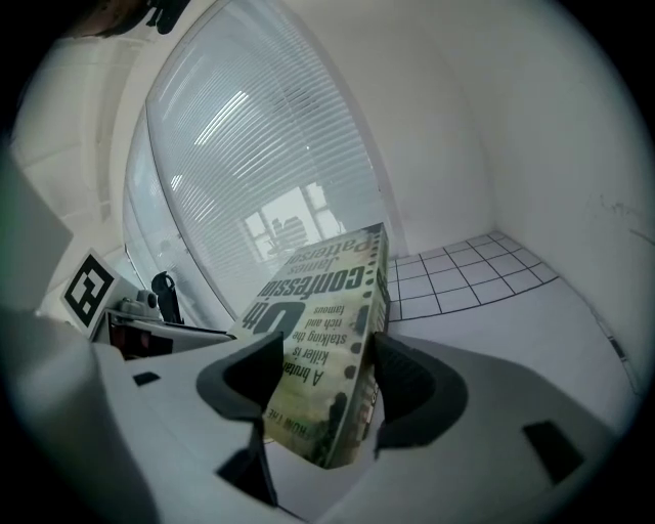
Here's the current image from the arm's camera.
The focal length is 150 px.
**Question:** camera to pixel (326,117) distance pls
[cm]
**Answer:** Looks like 32.4 cm.

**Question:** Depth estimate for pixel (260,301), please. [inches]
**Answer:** I'd estimate 5.8 in.

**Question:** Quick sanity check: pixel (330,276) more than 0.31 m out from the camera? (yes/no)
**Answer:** no

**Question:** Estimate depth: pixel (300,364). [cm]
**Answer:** Pixel (300,364) sits about 8.7 cm away.

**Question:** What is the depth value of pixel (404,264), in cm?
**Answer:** I'd say 38.2 cm.

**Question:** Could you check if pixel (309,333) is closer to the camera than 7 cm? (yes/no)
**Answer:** no

